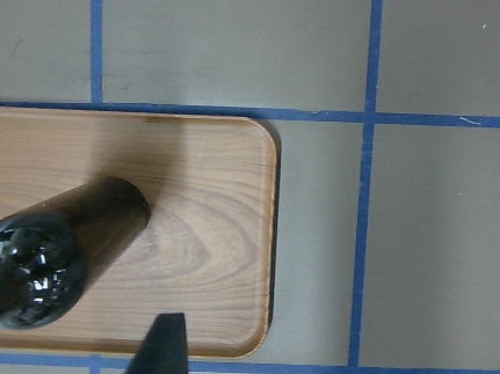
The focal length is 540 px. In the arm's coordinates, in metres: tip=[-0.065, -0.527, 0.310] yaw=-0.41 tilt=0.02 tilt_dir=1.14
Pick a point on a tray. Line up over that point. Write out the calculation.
Tray: pixel (200, 263)
Going straight down, the gripper lands at: (321, 163)
Offset right in the image ≈ -0.114 m
Offset up in the image ≈ -0.091 m
Image right, in the arm's axes = (cos(yaw), sin(yaw)) = (cos(-0.41), sin(-0.41)) = (0.917, -0.399)
Image up, in the arm's axes = (-sin(yaw), cos(yaw)) = (0.399, 0.917)
Move = offset right × image right + offset up × image up = -0.114 × (0.917, -0.399) + (-0.091) × (0.399, 0.917) = (-0.141, -0.038) m
New position = tip + move = (-0.065, -0.527) + (-0.141, -0.038) = (-0.206, -0.565) m
Distance to move = √((-0.141)² + (-0.038)²) = 0.146 m
Lined up before the move (within 0.02 m)? 0.146 ≥ 0.02, so no
